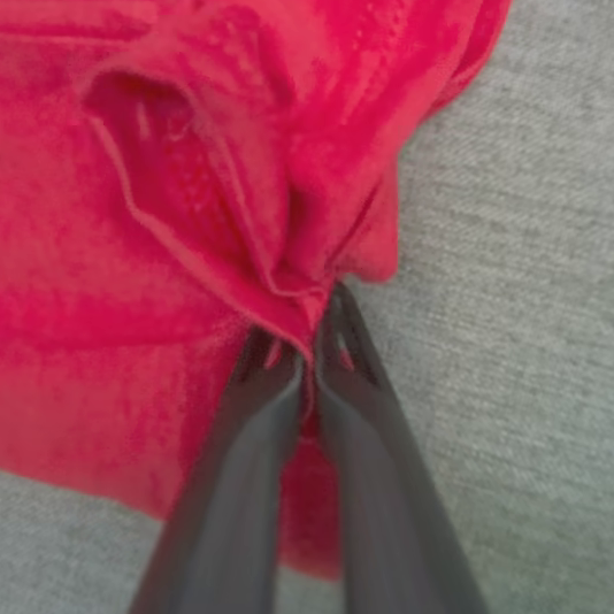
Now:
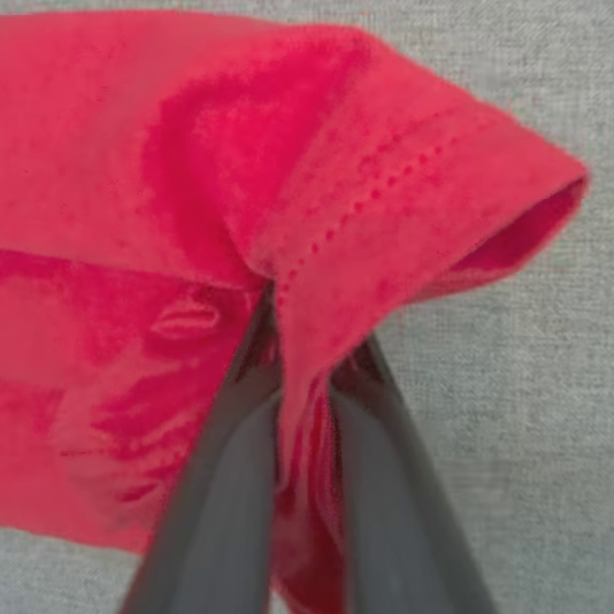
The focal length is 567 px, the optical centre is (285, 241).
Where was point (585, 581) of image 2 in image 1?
out of view
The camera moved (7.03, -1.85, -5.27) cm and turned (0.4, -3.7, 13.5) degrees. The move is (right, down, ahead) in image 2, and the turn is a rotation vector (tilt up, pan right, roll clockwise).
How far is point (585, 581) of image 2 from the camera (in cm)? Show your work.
Match in image 1: out of view, so can't triangulate
Depth ≈ 12.6 cm
